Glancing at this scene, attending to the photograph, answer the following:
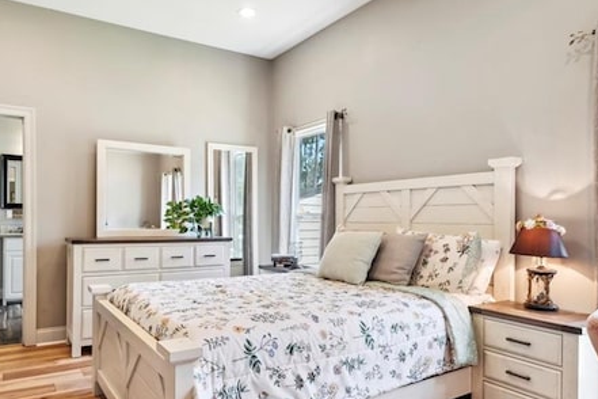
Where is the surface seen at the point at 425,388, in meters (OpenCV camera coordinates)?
(0.66, 1.01, 2.24)

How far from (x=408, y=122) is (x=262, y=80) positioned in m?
2.26

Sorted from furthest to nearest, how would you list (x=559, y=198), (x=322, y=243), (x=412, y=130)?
(x=322, y=243) → (x=412, y=130) → (x=559, y=198)

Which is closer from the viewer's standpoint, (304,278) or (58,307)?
(304,278)

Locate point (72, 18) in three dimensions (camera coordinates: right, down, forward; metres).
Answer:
(-2.17, -1.72, 3.89)

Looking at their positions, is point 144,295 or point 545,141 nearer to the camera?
point 144,295

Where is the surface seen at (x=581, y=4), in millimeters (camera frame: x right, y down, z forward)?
(1580, -1092, 2589)

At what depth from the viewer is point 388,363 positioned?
205 cm

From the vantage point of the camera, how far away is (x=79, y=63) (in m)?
3.92

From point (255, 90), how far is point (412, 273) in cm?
313

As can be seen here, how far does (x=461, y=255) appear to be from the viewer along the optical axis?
2.76 meters

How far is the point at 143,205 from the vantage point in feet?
13.7

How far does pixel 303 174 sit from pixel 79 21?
2.74 metres

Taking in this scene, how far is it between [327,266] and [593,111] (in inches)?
70.1

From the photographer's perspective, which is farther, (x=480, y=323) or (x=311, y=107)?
(x=311, y=107)

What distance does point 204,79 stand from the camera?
468 cm

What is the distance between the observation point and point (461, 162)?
3152 millimetres

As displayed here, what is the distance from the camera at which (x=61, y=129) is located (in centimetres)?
380

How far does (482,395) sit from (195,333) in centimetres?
175

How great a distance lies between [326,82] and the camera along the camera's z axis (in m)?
4.38

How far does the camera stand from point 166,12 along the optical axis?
3903mm

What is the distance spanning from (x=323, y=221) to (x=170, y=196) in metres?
1.65

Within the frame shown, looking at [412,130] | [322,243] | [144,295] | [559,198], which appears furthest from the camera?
[322,243]
